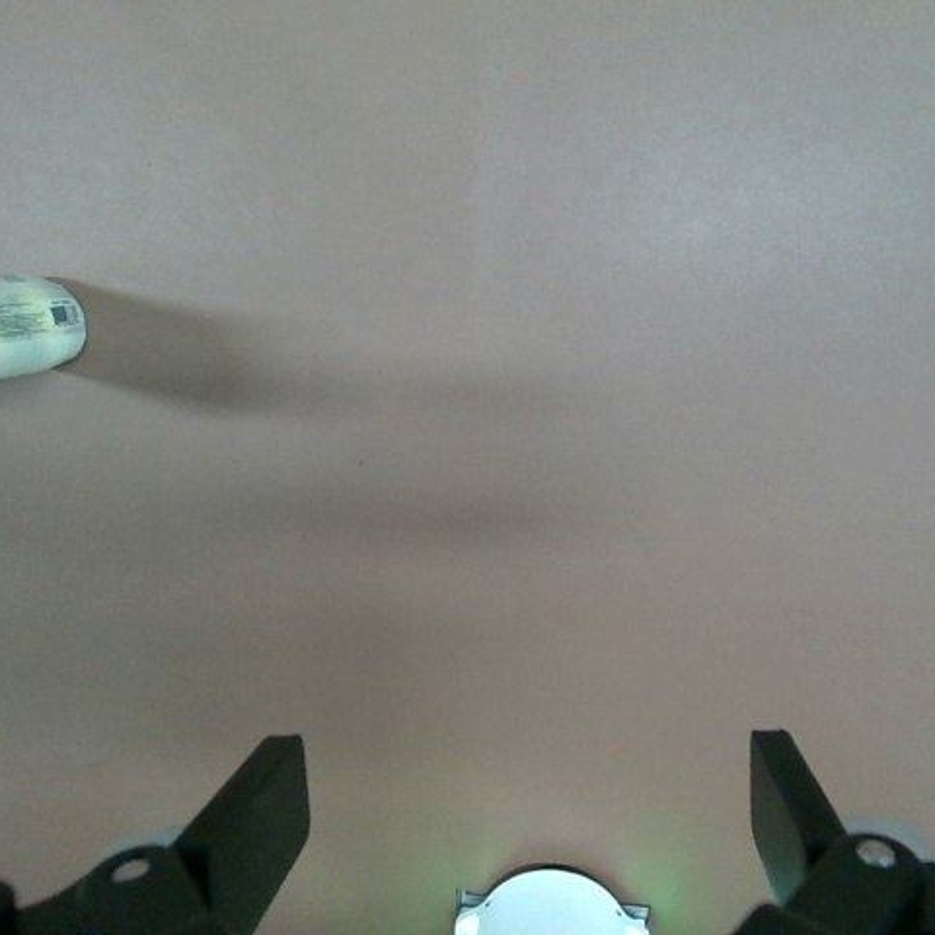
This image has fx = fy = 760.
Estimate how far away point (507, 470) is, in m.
0.62
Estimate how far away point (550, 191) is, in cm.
56.9
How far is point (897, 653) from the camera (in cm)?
65.5
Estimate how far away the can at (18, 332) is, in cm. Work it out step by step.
Real size ≈ 7.3 cm
Endpoints: (16, 277), (20, 374)
Size in pixels = √((20 − 16)² + (374 − 277)²) = 97 px
Depth = focal length × real size ÷ size in pixels = 760 × 7.3 ÷ 97 = 57.2 cm
